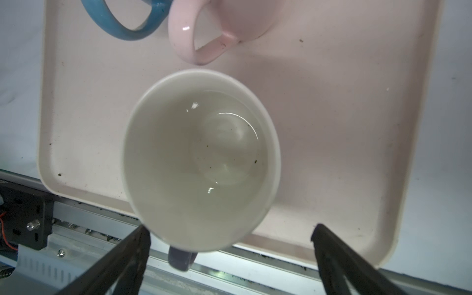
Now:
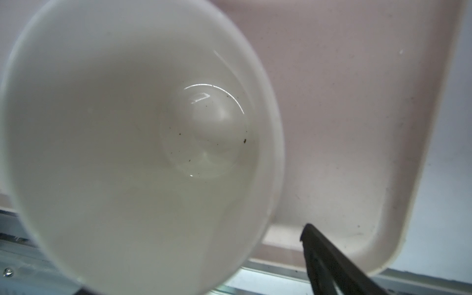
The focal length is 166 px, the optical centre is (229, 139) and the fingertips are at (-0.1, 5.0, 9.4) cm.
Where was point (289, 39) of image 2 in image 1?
[297, 78]
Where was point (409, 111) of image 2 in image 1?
[396, 134]
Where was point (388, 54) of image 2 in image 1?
[377, 91]
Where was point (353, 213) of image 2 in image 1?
[354, 217]
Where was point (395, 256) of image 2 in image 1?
[390, 255]
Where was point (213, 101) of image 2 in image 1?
[234, 125]
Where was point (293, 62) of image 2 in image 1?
[300, 95]
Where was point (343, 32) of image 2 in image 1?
[340, 74]
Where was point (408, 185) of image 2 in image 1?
[398, 194]
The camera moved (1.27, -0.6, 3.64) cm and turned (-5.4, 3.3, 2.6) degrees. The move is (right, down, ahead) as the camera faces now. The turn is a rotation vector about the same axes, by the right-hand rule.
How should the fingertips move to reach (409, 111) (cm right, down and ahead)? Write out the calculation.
Same point in image 1: (396, 134)
Lens distortion: small
With the camera's turn undone = (396, 134) rotated by (5.4, -3.3, -2.6) degrees = (378, 112)
Parallax in x = 378 - 409 = -31 px
Pixels from centre = 378 - 229 = 149 px
Depth = (focal length * move right - pixels from centre * move ahead) / parallax = (166 * 1.27 - 149 * 3.64) / (-31) = (210.82 - 542.36) / (-31) = -331.54 / (-31) = 10.7 cm
Right of the camera = (x - centre x) * depth / focal length = (409 - 229) * 10.7 / 166 = 11.6 cm
Down from the camera = (y - centre y) * depth / focal length = (111 - 139) * 10.7 / 166 = -1.8 cm
Offset = (right, down, depth) - fingertips = (11.6, -1.8, 10.7) - (-0.1, 5.0, 9.4) = (11.7, -6.8, 1.3) cm
If I closed now, would that point be between the fingertips? no
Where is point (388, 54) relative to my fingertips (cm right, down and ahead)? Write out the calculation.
Same point in image 1: (377, 91)
Lens distortion: small
With the camera's turn undone = (377, 91) rotated by (5.4, -3.3, -2.6) degrees = (363, 70)
Parallax in x = 363 - 388 = -25 px
Pixels from centre = 363 - 229 = 134 px
Depth = (focal length * move right - pixels from centre * move ahead) / parallax = (166 * 1.27 - 134 * 3.64) / (-25) = (210.82 - 487.76) / (-25) = -276.94 / (-25) = 11.1 cm
Right of the camera: about 10.7 cm
Down from the camera: about -5.3 cm
Offset = (right, down, depth) - fingertips = (10.7, -5.3, 11.1) - (-0.1, 5.0, 9.4) = (10.8, -10.3, 1.7) cm
If I closed now, would that point be between the fingertips? no
